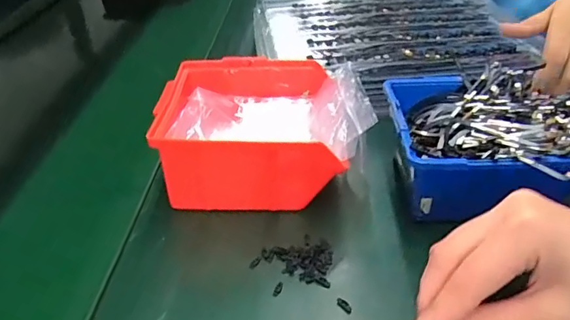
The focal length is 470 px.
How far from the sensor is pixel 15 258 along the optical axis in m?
0.861

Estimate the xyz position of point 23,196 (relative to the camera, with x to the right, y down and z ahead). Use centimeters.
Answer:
(-48.9, 6.8, 88.2)

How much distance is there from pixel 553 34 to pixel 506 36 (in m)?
0.044

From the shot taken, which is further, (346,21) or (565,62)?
(346,21)

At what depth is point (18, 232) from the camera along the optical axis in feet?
2.861

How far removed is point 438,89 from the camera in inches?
14.49

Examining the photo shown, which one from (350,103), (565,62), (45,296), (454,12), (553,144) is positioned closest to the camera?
(553,144)

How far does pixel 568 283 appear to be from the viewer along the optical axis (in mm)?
216

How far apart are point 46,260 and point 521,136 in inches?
33.40

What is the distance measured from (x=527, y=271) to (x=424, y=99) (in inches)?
7.13

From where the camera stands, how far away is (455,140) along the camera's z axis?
322 millimetres

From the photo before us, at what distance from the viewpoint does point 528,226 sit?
0.217 meters

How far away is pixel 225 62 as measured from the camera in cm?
40.0

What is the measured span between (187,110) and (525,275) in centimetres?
25.6

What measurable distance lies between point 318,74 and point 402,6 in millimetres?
208

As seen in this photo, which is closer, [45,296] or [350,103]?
[350,103]

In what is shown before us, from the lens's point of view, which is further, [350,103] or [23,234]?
[23,234]

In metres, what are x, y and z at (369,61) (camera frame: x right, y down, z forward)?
(0.078, -0.092, 0.437)

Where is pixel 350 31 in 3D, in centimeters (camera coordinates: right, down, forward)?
(7.0, -13.7, 50.2)

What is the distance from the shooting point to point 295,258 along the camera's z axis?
12.08 inches

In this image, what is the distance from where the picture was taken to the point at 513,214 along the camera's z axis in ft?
0.744

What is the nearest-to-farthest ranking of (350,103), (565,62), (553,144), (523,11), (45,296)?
(553,144) < (350,103) < (565,62) < (523,11) < (45,296)
